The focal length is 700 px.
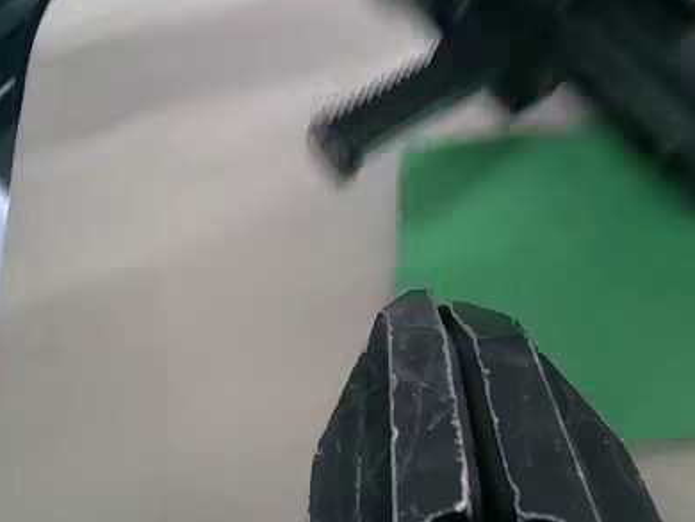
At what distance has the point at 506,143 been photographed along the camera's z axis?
166 mm

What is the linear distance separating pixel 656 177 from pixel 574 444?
94 millimetres

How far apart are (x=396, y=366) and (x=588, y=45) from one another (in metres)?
0.088

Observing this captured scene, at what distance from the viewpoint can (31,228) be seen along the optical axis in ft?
0.733

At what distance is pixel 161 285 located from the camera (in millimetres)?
186

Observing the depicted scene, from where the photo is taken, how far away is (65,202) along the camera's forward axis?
0.742 feet

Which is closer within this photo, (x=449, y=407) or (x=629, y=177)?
(x=449, y=407)

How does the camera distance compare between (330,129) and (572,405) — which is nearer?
(572,405)

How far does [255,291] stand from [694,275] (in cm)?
9.7

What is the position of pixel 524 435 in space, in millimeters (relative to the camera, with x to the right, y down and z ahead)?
(16, 16, 63)

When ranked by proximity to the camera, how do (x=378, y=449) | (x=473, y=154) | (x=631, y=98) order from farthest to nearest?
1. (x=473, y=154)
2. (x=631, y=98)
3. (x=378, y=449)

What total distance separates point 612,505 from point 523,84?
10.7cm

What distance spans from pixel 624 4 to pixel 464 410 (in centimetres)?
9.8

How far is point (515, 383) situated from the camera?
6.8cm

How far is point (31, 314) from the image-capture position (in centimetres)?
19.7

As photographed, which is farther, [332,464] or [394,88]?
[394,88]

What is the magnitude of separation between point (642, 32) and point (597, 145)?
32 millimetres

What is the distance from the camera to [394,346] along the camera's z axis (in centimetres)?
7.5

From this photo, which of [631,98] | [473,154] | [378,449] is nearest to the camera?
[378,449]

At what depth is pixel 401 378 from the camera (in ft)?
0.230

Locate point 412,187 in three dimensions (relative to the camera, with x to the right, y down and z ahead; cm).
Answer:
(1.6, -1.8, 17.0)

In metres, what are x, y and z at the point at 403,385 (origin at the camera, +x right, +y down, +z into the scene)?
(0.006, 0.012, 0.069)

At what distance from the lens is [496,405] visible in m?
0.066
